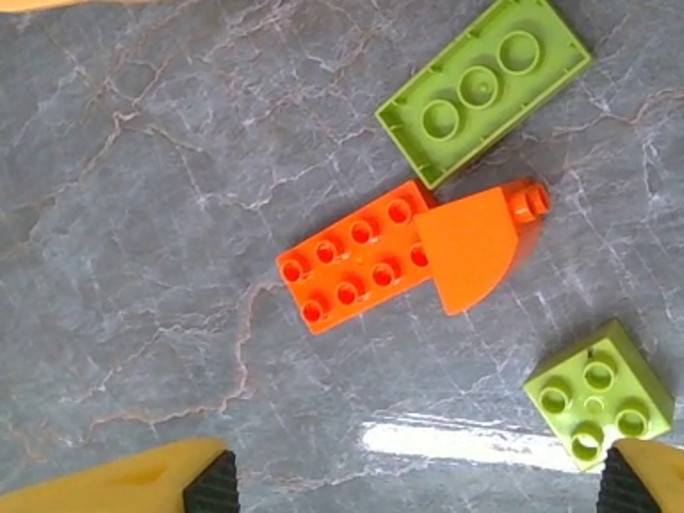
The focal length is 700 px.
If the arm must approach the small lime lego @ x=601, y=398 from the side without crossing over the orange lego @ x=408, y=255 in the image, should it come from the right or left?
right
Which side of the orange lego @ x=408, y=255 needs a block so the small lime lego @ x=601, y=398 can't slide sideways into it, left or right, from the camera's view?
right
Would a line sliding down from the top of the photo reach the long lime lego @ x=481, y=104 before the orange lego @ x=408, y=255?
yes
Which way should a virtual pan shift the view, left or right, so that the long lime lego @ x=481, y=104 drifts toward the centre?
right
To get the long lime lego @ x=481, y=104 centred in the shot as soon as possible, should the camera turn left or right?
right
